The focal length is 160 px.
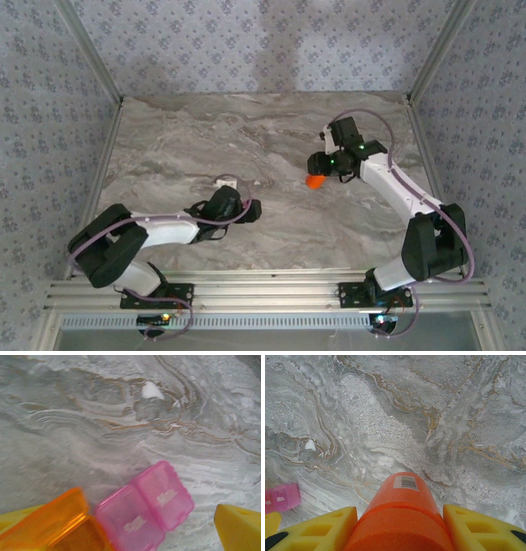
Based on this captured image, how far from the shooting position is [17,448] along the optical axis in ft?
0.318

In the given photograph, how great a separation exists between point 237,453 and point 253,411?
6.9 cm

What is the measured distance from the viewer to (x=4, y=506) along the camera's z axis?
0.290ft

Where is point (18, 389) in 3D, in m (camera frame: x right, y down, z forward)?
(-0.075, -0.042, 0.104)

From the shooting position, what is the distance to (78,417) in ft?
0.376

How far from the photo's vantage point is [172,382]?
155mm

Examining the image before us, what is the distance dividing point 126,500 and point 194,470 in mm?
78

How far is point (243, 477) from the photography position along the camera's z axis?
0.163 metres

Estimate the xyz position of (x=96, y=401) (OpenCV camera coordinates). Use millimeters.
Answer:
(-27, -40, 123)

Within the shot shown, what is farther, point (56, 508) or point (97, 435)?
point (97, 435)

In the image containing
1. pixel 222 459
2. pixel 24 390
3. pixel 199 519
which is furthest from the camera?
pixel 222 459

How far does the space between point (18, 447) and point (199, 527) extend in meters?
0.145

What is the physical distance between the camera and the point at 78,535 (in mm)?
90

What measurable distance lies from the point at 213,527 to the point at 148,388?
134 millimetres

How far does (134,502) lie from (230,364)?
21.4cm

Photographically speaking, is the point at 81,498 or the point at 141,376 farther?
the point at 141,376

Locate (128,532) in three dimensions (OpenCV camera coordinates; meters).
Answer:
(-0.002, 0.043, 0.088)

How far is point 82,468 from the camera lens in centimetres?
10.8

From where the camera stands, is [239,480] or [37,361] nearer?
[37,361]

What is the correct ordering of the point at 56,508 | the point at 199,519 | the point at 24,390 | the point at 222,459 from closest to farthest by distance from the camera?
the point at 56,508 < the point at 24,390 < the point at 199,519 < the point at 222,459

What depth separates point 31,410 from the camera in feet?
0.342

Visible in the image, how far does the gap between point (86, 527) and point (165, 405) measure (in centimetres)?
11.7

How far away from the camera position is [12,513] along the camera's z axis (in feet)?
0.239
